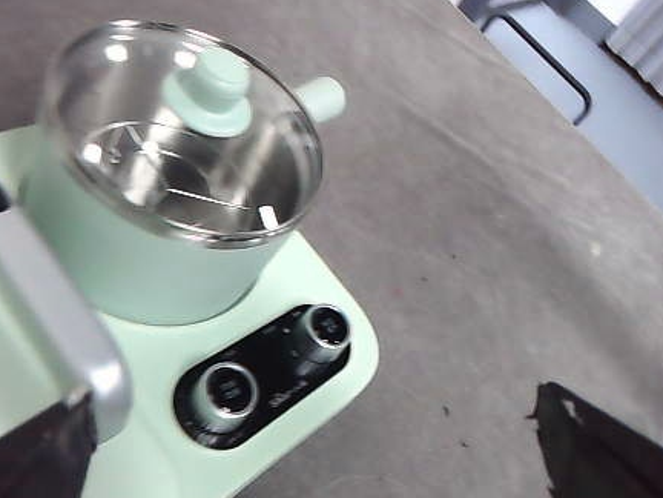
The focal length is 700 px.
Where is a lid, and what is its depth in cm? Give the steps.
Pixel: (180, 131)
Edges: (59, 59), (304, 206)
Span in pixels = sqrt((304 - 59)^2 + (206 - 59)^2) = 286 px
Physical span ≈ 15.2 cm
Distance = focal length * physical span / span in pixels = 700 * 15.2 / 286 = 37.2 cm
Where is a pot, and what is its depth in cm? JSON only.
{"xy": [128, 254], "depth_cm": 35.1}
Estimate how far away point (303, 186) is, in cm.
41.0
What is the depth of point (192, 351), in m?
0.405
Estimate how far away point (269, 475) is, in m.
0.442
